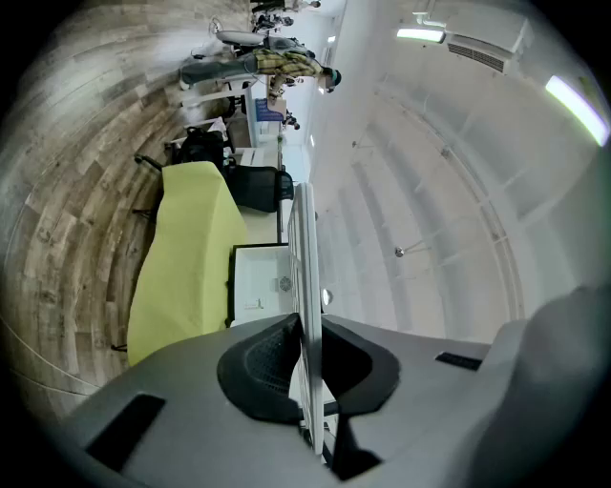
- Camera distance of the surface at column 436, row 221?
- Measured from the camera, the surface at column 436, row 221 is 1.97 m away.
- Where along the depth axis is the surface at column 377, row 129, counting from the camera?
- The distance from the camera to the surface at column 377, row 129 is 3.08 m.
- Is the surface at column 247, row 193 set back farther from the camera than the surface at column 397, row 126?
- no
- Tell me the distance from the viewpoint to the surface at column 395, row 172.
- The estimated depth of the surface at column 395, row 172 from the camera is 2.78 m.
